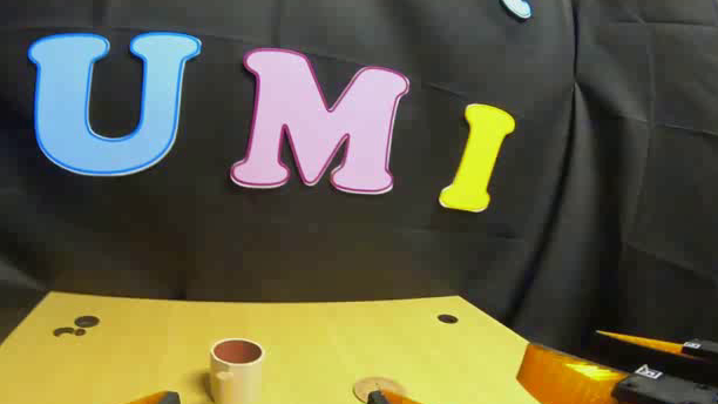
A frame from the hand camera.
**Question:** Let me know the depth of the desk near (339, 352). (in centimetres)
**Answer:** about 72.4 cm

**Question:** By how much does the camera's distance to the spot at pixel (86, 325) exceed its distance to the cup near (235, 372)? (in centimetres)
**Answer:** about 14.4 cm

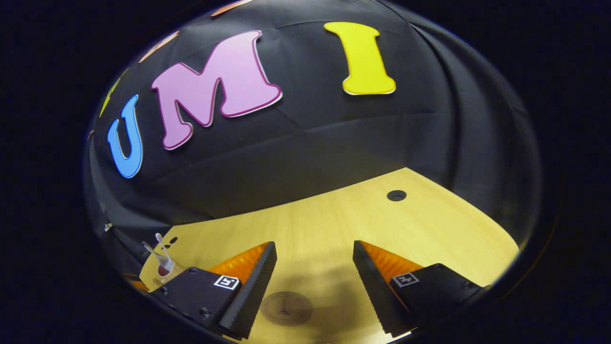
**Question:** Let me know the depth of the spot at pixel (280, 88). (in centimetres)
**Answer:** about 31.0 cm

**Question:** By how much does the camera's distance to the spot at pixel (362, 188) exceed its distance to the spot at pixel (226, 153)? (in centimetres)
**Answer:** about 7.2 cm

